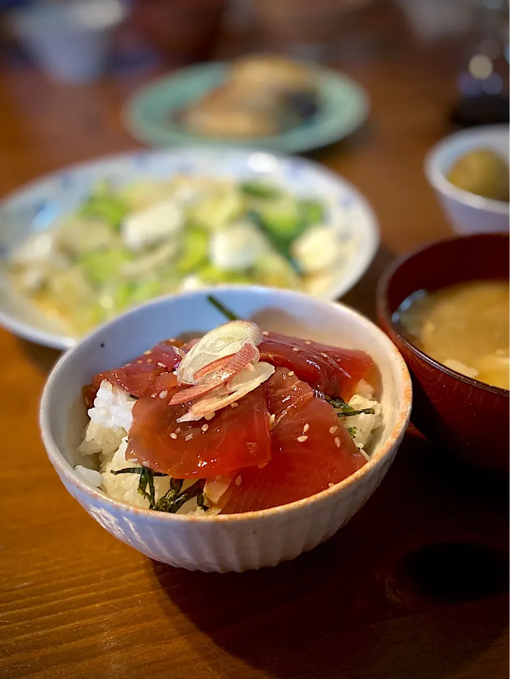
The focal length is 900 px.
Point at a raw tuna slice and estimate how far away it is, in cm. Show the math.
Pixel: (292, 451)
Edges: (230, 513), (329, 405)
Apparent size = √((329 - 230)² + (513 - 405)²) = 147 px
True size ≈ 4.6 cm
Depth = focal length · true size / apparent size = 900 · 4.6 / 147 = 28.2 cm
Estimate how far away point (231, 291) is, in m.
0.356
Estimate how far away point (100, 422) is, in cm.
30.6
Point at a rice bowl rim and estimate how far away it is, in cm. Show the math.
Pixel: (256, 513)
Edges: (45, 442), (411, 399)
Apparent size = √((411 - 45)² + (442 - 399)²) = 369 px
True size ≈ 11.7 cm
Depth = focal length · true size / apparent size = 900 · 11.7 / 369 = 28.5 cm
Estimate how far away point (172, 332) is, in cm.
35.9
